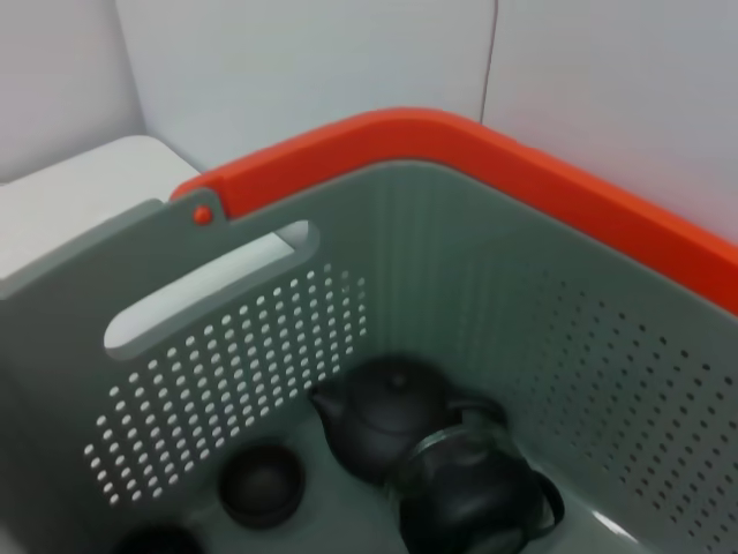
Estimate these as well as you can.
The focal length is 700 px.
Prompt: the small black teacup seen at column 264, row 484 or the surface at column 53, row 178 nearer to camera
Response: small black teacup seen at column 264, row 484

Prompt: the surface at column 344, row 461 or the surface at column 35, row 503 nearer to camera
Response: surface at column 35, row 503

Prompt: the surface at column 221, row 401 or the surface at column 175, row 59 nearer to camera
Response: surface at column 221, row 401

